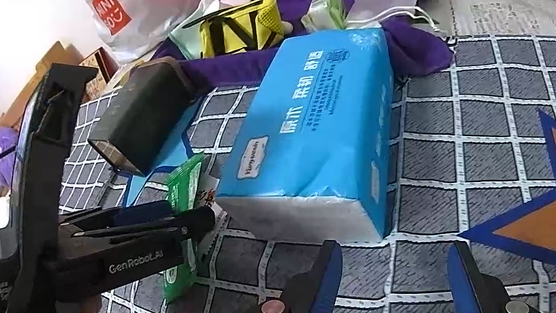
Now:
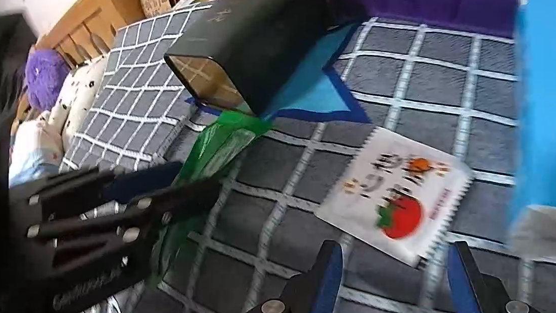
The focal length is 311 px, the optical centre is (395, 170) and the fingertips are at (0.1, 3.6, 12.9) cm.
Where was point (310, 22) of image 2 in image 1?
[175, 101]
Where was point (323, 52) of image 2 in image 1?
[185, 121]
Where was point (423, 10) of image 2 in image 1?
[242, 76]
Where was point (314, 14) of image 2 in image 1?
[175, 95]
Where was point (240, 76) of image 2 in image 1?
[131, 151]
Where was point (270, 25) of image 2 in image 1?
[144, 112]
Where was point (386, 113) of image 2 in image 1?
[209, 159]
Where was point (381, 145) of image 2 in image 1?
[200, 184]
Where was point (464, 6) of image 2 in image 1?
[261, 67]
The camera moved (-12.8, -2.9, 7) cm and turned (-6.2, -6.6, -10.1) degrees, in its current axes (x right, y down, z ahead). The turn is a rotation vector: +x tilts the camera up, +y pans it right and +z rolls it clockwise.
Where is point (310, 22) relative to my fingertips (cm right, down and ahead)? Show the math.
Same point in image 1: (175, 101)
Lens distortion: too large to triangulate
Estimated depth ≈ 21.3 cm
Right of the camera ≈ -6.5 cm
Down from the camera ≈ -11.3 cm
Offset = (right, down, depth) - fingertips = (-6.5, -11.3, 21.3) - (0.1, 3.6, 12.9) = (-6.6, -14.9, 8.4) cm
Would closing now pinch that exact spot? no
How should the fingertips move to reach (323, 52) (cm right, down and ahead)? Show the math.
Same point in image 1: (185, 121)
Lens distortion: too large to triangulate
Estimated depth ≈ 22.5 cm
Right of the camera ≈ -5.6 cm
Down from the camera ≈ -9.2 cm
Offset = (right, down, depth) - fingertips = (-5.6, -9.2, 22.5) - (0.1, 3.6, 12.9) = (-5.7, -12.8, 9.6) cm
Would closing now pinch that exact spot? no
